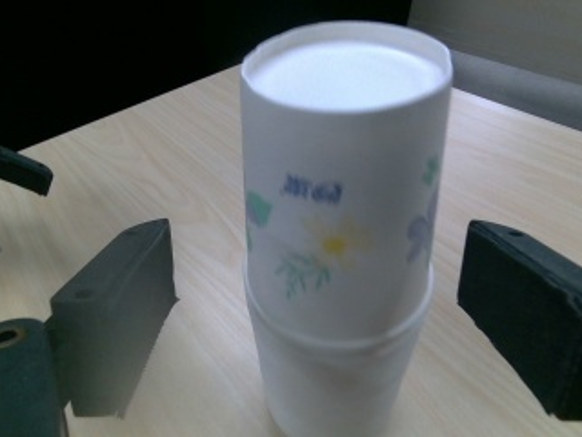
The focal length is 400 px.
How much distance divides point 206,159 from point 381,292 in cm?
30.8

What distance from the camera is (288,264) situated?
118 millimetres

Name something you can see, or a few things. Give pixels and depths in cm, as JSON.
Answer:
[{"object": "top cup", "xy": [342, 210], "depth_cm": 10.2}]

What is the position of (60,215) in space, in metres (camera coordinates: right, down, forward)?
(-0.204, -0.002, 0.345)

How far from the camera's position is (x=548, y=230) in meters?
0.307

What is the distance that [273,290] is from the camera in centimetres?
12.9

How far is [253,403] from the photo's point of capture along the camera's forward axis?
22.1 cm

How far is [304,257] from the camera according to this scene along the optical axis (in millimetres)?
113

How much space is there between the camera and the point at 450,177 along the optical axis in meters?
0.358

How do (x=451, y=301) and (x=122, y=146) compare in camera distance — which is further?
(x=122, y=146)

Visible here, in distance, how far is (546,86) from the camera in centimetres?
148.2

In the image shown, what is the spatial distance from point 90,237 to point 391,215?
29.1 cm

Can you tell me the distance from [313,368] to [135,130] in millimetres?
387

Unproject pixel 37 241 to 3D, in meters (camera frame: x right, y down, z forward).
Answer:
(-0.212, 0.019, 0.323)

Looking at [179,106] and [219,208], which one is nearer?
[219,208]

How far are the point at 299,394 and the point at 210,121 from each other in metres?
0.353

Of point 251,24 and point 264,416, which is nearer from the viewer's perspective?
point 264,416

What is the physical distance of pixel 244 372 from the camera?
0.768 ft
